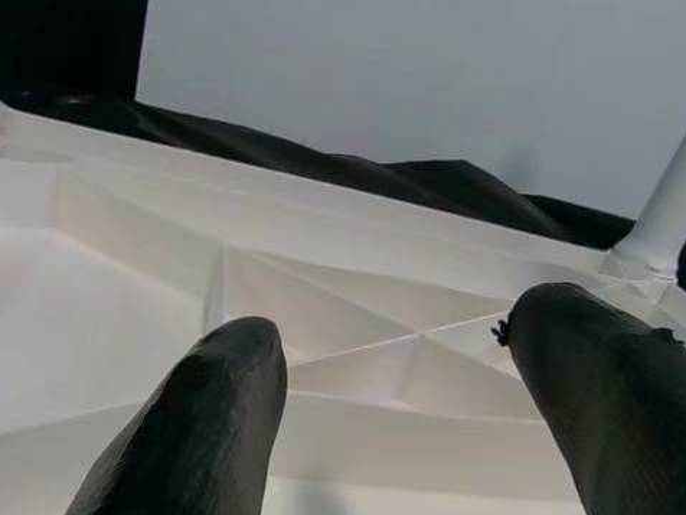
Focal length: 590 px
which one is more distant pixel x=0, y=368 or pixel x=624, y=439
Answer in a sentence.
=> From the camera's viewpoint, the farther of pixel x=0, y=368 and pixel x=624, y=439 is pixel x=0, y=368.
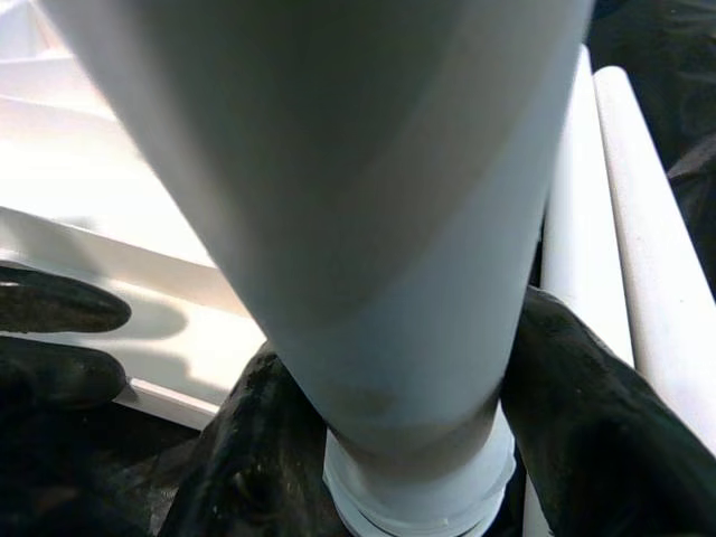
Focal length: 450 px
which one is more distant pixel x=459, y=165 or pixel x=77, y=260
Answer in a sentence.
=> From the camera's viewpoint, the farther of pixel x=459, y=165 and pixel x=77, y=260 is pixel x=77, y=260.
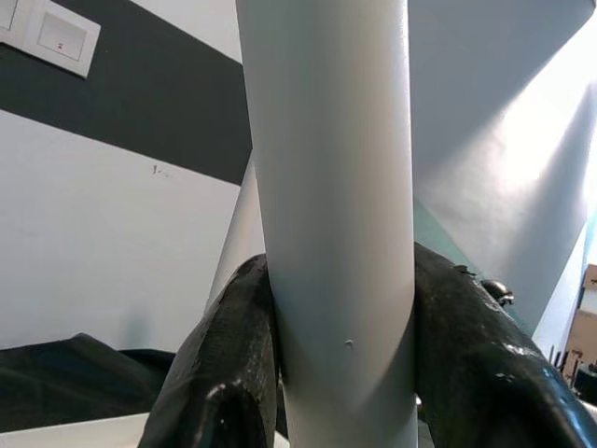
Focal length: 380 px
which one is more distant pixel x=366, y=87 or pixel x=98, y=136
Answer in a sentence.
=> From the camera's viewpoint, the farther of pixel x=366, y=87 and pixel x=98, y=136 is pixel x=98, y=136.
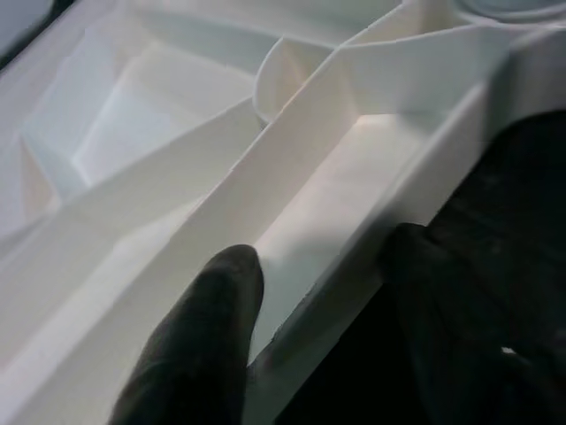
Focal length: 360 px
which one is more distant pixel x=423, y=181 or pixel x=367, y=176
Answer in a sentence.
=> From the camera's viewpoint, the farther of pixel x=423, y=181 and pixel x=367, y=176 is pixel x=367, y=176.
